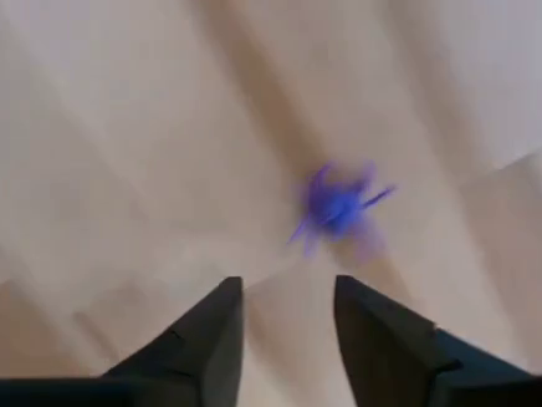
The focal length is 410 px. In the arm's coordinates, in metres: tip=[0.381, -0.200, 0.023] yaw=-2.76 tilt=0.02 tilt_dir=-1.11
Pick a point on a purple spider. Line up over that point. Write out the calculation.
Purple spider: pixel (336, 205)
Where the gripper would land: (287, 253)
Error right in the picture ≈ 0.015 m
Error up in the picture ≈ 0.017 m
Picture right, in the arm's axes = (cos(yaw), sin(yaw)) = (cos(-2.76), sin(-2.76)) = (-0.928, -0.372)
Picture up, in the arm's axes = (-sin(yaw), cos(yaw)) = (0.372, -0.928)
Move = error right × picture right + error up × picture up = 0.015 × (-0.928, -0.372) + 0.017 × (0.372, -0.928) = (-0.008, -0.021) m
Goal = tip + move = (0.381, -0.200) + (-0.008, -0.021) = (0.373, -0.221) m
Distance to move = √((-0.008)² + (-0.021)²) = 0.022 m
Lined up to begin with (within 0.02 m)? 0.022 ≥ 0.02, so no
